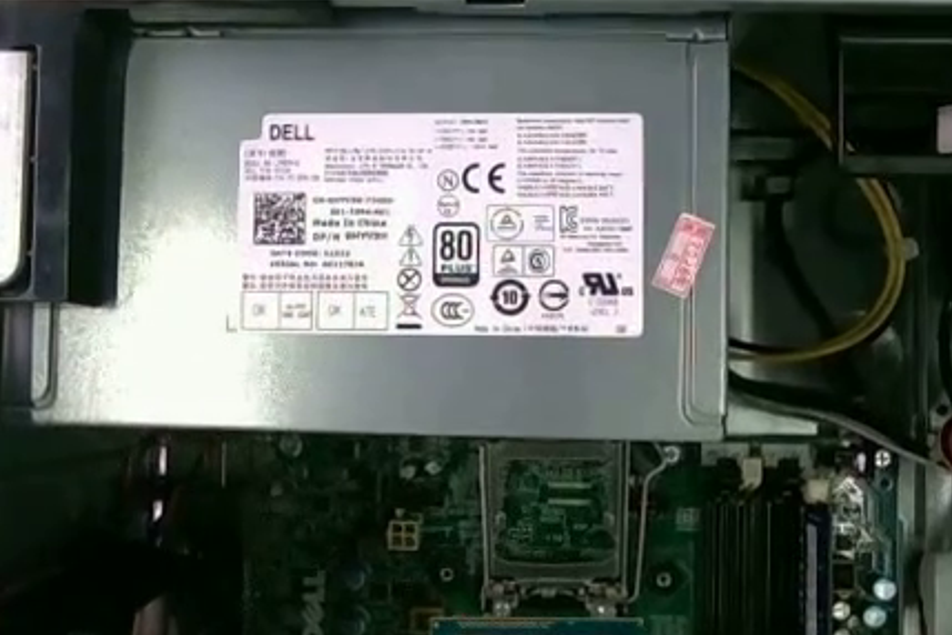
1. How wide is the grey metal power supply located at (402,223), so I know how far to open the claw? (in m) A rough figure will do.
0.08 m.
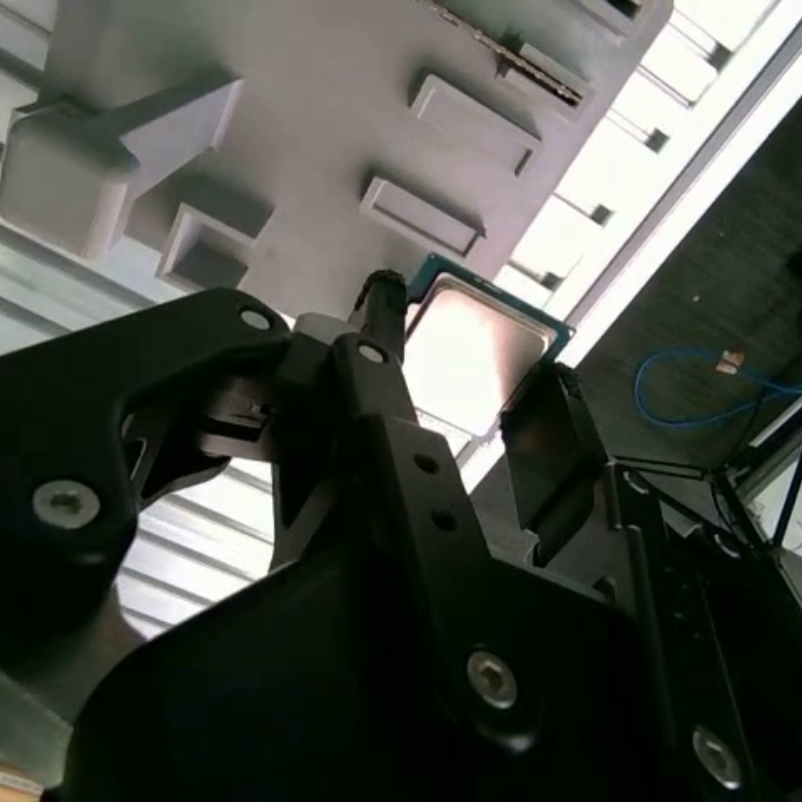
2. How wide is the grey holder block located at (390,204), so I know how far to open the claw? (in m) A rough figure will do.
0.02 m.
